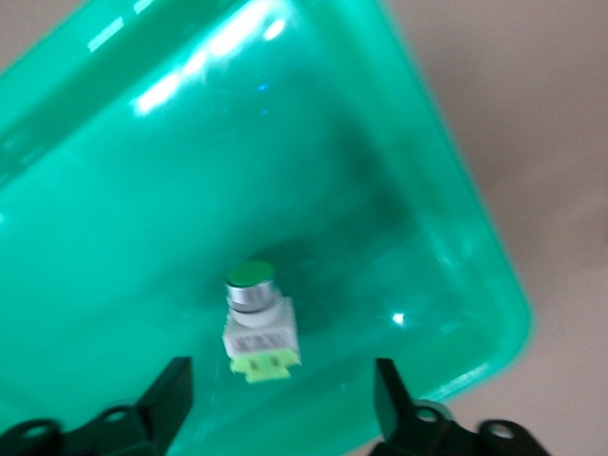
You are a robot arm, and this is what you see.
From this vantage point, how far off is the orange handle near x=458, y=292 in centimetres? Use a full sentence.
I don't see an orange handle.

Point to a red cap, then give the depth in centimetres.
This image doesn't seem to have a red cap in it.

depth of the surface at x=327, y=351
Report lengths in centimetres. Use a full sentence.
The distance between the lens and the surface at x=327, y=351 is 23.2 cm.

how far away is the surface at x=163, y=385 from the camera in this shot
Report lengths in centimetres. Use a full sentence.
The surface at x=163, y=385 appears at a camera distance of 12.7 cm.

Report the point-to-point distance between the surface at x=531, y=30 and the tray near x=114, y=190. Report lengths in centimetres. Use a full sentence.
As the crow flies, the surface at x=531, y=30 to the tray near x=114, y=190 is 20.5 cm.

